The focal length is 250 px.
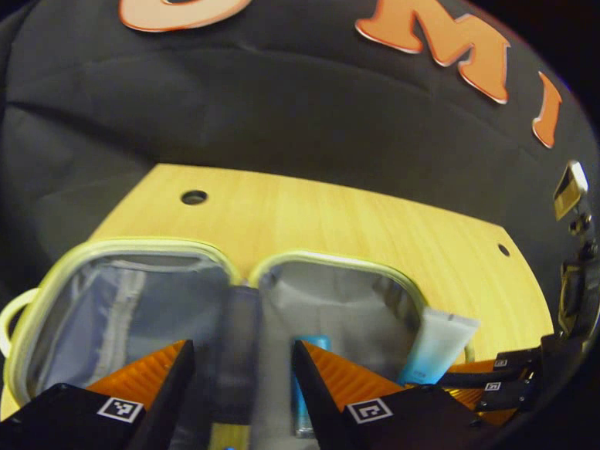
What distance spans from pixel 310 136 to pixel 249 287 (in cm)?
35.5

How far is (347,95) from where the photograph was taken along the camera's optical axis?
0.38 meters

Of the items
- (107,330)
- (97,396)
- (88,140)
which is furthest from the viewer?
(88,140)

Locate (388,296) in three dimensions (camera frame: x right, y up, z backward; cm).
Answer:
(12.7, -10.7, -31.1)

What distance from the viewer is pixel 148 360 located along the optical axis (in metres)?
0.08

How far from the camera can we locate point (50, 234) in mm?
437

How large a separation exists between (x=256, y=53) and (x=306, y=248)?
15.10 inches

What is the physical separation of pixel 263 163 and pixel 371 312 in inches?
15.53

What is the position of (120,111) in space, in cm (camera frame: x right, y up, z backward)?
(-33.6, 26.9, -33.9)

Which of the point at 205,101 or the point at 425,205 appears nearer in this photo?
the point at 205,101

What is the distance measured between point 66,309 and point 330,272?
33.7cm

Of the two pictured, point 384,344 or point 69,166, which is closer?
point 384,344

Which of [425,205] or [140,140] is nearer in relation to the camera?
[140,140]

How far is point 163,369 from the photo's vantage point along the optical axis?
8.0cm

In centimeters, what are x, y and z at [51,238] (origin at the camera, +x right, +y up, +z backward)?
(-73.0, -3.6, -44.6)

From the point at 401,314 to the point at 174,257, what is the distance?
1.013 feet

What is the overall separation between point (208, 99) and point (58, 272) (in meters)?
0.40

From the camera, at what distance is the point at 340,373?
0.09 metres

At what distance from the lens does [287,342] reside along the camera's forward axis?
0.25m

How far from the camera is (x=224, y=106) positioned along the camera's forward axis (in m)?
0.38

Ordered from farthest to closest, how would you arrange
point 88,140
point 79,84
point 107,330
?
point 88,140
point 79,84
point 107,330

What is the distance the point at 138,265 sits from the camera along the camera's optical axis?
0.25 meters

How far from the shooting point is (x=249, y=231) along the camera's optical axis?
1.345 feet
